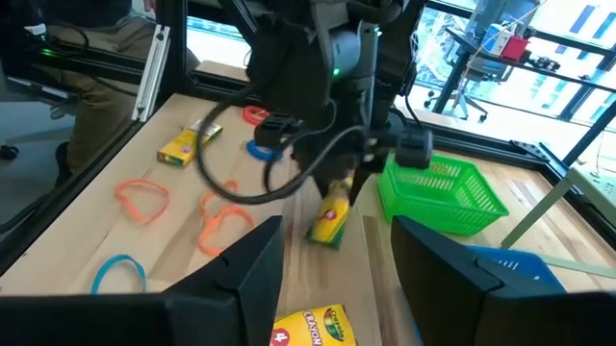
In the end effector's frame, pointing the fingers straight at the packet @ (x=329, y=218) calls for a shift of 0.6 cm right and 11.1 cm down.
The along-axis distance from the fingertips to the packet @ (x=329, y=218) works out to 20.5 cm.
